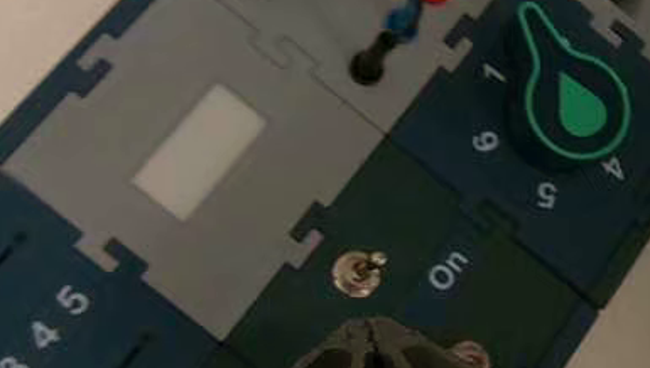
depth reading for the spot at pixel (569, 164): 0.279 metres
distance the spot at pixel (29, 269) to the spot at pixel (384, 129): 0.138 metres
the spot at pixel (279, 210) depth from viewpoint: 0.270 metres
d(the spot at pixel (279, 210), the spot at pixel (68, 267)): 0.077 metres
the spot at pixel (411, 277) z distance from camera: 0.273 metres
